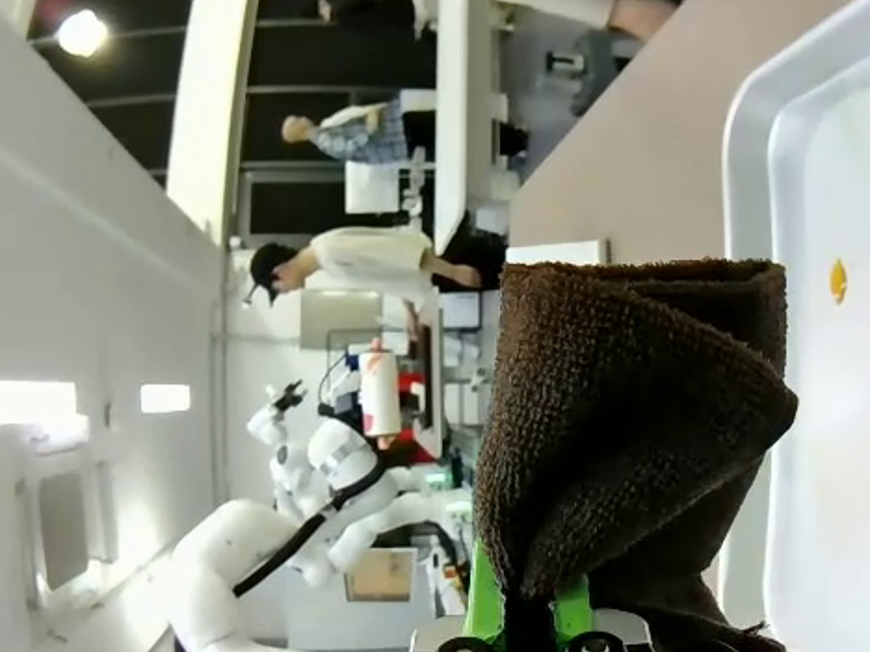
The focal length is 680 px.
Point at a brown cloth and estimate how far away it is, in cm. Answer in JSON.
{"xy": [642, 404], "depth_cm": 12.6}
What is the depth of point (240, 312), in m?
5.06
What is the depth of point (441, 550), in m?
2.92
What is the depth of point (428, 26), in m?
4.78
